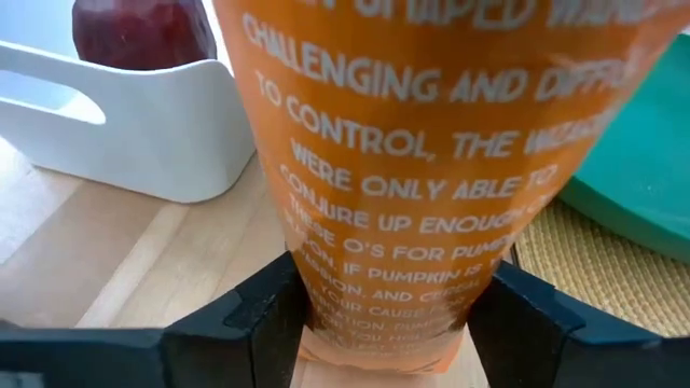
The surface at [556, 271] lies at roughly 16.6 centimeters from the camera.
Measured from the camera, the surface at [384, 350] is 9.0 centimeters away.
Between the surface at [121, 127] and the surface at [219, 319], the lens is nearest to the surface at [219, 319].
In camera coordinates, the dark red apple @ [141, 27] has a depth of 14.5 centimeters.
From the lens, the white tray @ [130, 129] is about 13.7 centimeters away.
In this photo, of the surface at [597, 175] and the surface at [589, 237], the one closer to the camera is the surface at [589, 237].
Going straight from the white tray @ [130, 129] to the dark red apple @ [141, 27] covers 4.5 centimeters.
